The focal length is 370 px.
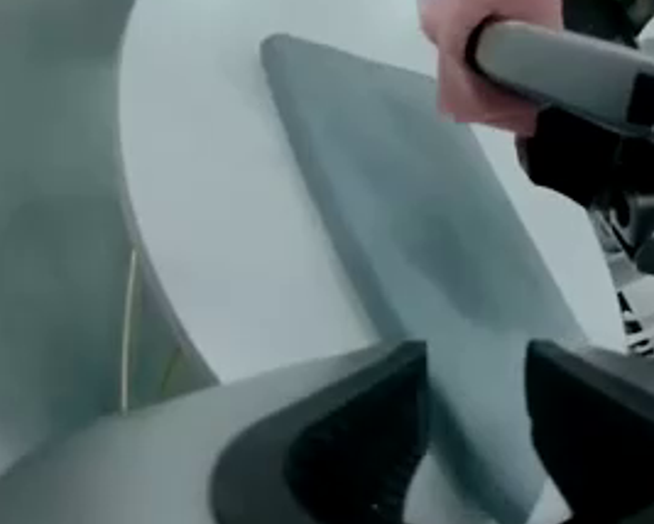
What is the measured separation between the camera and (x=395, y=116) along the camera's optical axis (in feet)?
0.621

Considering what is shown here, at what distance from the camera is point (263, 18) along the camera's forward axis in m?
0.164

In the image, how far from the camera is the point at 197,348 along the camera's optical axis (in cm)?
10.9

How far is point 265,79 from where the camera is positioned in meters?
0.153

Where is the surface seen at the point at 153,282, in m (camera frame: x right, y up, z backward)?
(-0.049, -0.007, -0.111)

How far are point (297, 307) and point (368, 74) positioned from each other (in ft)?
0.430

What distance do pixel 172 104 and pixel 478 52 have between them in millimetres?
110

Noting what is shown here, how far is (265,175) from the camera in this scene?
0.139m

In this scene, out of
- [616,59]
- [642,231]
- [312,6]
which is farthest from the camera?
[312,6]

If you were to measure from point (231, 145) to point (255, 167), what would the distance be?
1.2 centimetres

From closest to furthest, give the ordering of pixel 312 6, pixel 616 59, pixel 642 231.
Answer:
pixel 616 59, pixel 642 231, pixel 312 6

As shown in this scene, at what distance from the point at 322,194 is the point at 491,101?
0.078 metres

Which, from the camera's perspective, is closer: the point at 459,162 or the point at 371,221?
the point at 371,221

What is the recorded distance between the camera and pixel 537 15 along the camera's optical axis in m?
0.102

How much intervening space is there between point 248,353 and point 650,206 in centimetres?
18.0

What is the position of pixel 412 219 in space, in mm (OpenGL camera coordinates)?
(39, 19, -169)

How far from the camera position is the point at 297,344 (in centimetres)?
12.4

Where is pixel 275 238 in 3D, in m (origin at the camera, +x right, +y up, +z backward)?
(-0.018, 0.008, -0.134)

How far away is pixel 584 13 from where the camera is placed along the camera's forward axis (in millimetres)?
1024

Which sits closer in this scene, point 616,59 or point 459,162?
point 616,59

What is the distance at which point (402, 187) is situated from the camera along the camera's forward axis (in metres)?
0.172

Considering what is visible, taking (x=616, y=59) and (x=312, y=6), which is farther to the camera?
(x=312, y=6)
